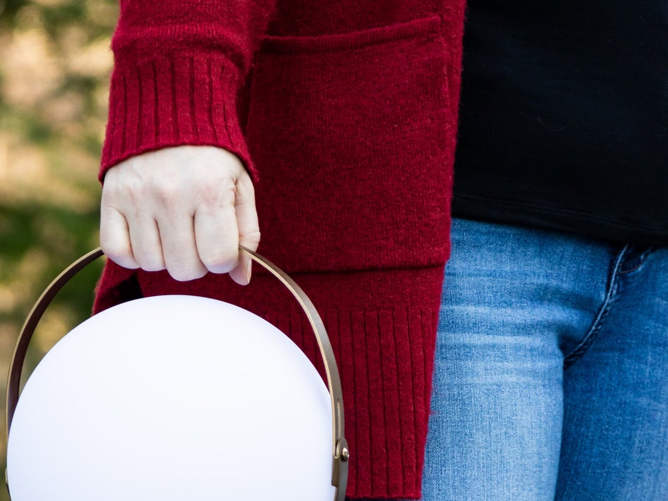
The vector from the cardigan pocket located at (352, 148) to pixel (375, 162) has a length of 0.6 inches.
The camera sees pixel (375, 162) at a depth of 36.6 inches.
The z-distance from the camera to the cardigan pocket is 36.8 inches.
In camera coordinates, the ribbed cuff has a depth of 34.4 inches.
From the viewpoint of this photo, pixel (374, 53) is 36.5 inches away.
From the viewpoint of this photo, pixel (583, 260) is 38.1 inches away.
